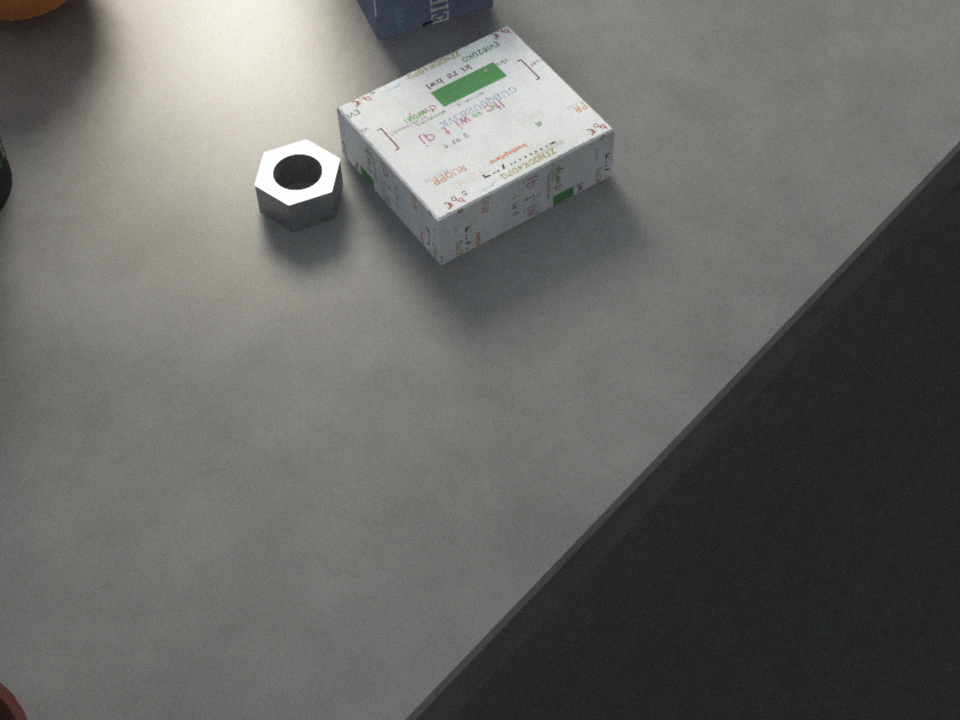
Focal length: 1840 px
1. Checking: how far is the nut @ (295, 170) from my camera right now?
About 77.2cm from the camera.
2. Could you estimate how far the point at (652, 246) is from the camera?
Roughly 75.0cm from the viewpoint.
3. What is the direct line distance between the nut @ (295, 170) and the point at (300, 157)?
Estimated: 0.8cm.
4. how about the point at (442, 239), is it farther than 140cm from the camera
no
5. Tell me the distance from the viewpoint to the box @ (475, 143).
Looks like 74.9cm.
